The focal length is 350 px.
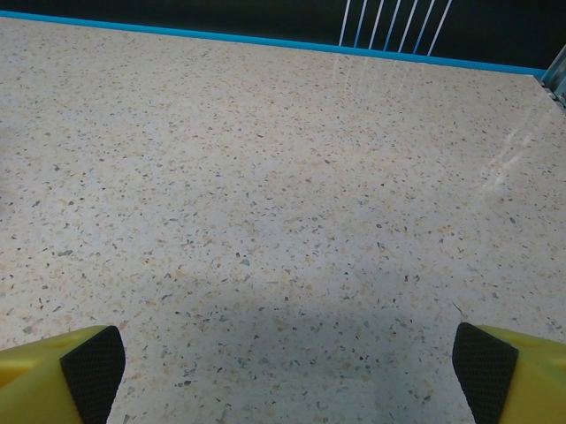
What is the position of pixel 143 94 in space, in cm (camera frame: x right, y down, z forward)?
(-12.3, -10.6, 30.0)

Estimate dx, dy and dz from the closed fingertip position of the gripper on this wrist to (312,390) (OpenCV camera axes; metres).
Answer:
(0.012, 0.047, 0.067)

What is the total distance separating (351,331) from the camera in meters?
0.180

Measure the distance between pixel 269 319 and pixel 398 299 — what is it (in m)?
0.074

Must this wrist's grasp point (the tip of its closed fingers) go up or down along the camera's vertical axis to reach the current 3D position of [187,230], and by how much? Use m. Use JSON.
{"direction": "up", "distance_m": 0.026}

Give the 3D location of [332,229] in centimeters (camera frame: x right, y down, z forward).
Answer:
(3.1, 0.9, 22.2)

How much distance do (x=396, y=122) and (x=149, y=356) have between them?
0.265 m

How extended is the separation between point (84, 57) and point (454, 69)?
0.389 meters

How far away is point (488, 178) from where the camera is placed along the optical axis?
270mm

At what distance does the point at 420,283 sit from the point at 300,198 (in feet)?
0.305

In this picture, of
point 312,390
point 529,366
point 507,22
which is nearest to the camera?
point 529,366

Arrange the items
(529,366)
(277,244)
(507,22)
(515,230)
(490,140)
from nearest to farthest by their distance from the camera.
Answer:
(529,366), (277,244), (515,230), (490,140), (507,22)

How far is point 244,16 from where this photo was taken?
1.287 feet

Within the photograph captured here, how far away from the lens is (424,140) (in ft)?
0.963

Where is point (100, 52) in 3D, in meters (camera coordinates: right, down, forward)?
(-0.182, -0.162, 0.339)

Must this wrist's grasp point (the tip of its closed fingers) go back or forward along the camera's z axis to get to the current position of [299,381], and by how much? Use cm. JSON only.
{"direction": "forward", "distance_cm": 6.9}

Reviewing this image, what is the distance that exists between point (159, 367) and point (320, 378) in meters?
0.076

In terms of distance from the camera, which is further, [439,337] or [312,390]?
[439,337]

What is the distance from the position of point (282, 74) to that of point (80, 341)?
318 mm

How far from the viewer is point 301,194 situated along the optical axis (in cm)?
24.0

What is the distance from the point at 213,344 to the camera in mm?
170

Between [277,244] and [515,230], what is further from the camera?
[515,230]

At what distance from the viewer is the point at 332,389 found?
0.161 meters

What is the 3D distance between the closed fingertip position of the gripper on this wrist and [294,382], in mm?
81

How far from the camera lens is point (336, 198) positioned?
0.240 meters

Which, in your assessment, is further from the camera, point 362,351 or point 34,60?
point 34,60

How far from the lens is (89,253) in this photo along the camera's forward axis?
0.195m
